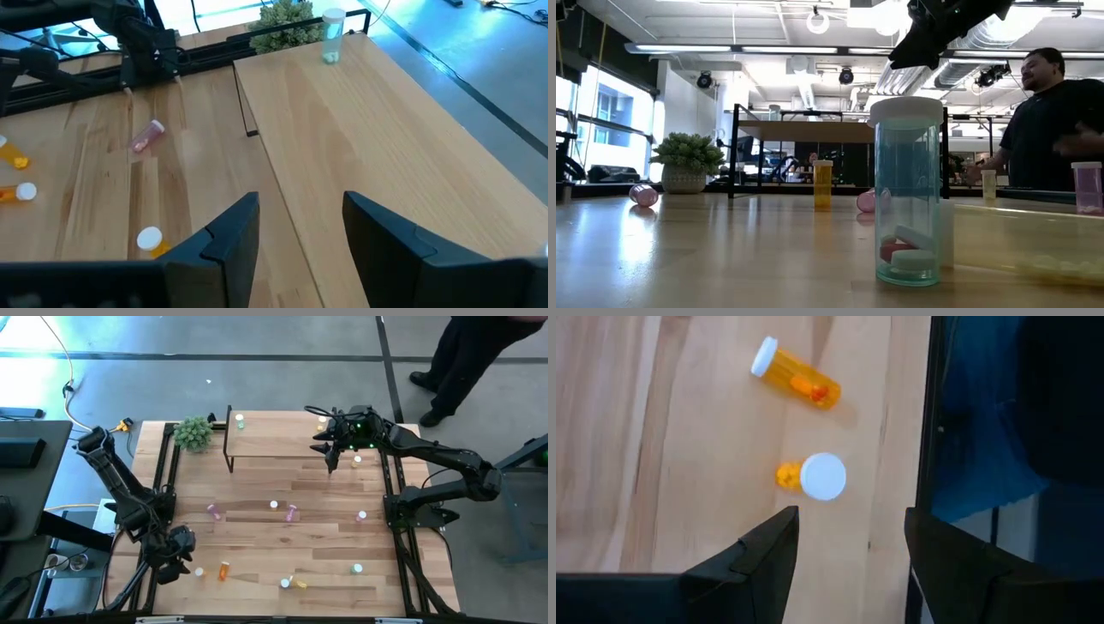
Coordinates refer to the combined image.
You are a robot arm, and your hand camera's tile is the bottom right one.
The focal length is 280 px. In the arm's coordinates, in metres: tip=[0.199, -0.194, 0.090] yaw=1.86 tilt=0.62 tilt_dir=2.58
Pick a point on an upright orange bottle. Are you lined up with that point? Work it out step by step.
Upright orange bottle: at (812, 476)
Where the gripper would land if lowered vertically: (773, 503)
Error right in the image ≈ 0.004 m
Error up in the image ≈ 0.019 m
Image right, in the arm's axes = (cos(yaw), sin(yaw)) = (cos(1.86), sin(1.86)) = (-0.285, 0.958)
Image up, in the arm's axes = (-sin(yaw), cos(yaw)) = (-0.958, -0.285)
Move = error right · image right + error up · image up = 0.004 · (-0.285, 0.958) + 0.019 · (-0.958, -0.285) = (-0.019, -0.002) m
Target = tip + move = (0.199, -0.194) + (-0.019, -0.002) = (0.180, -0.196) m
Length of the move = √((-0.019)² + (-0.002)²) = 0.019 m
Lined up (within 0.02 m)? 0.019 < 0.02, so yes
